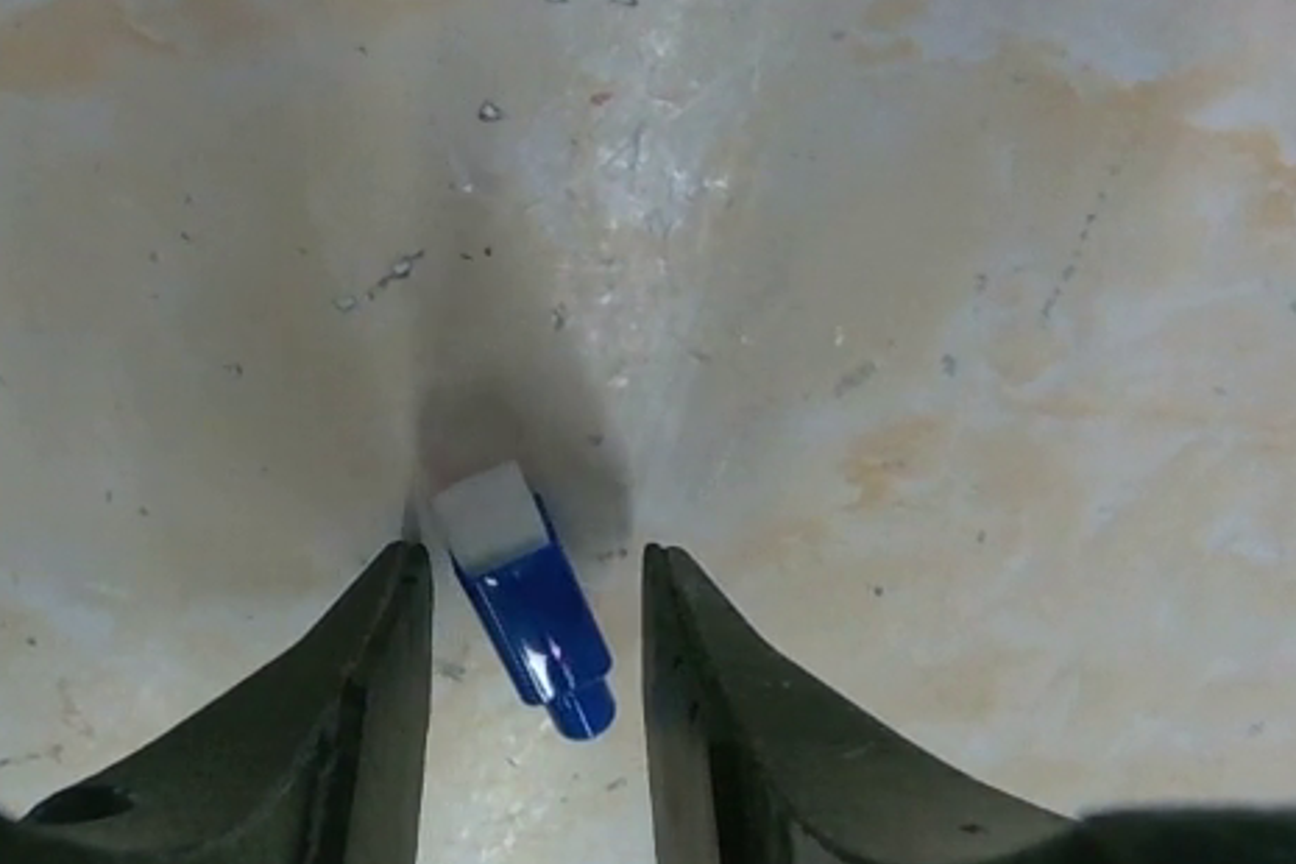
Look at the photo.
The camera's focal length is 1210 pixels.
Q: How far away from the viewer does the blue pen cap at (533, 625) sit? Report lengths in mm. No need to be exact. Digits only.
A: 150
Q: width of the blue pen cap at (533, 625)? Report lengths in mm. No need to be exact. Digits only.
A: 13
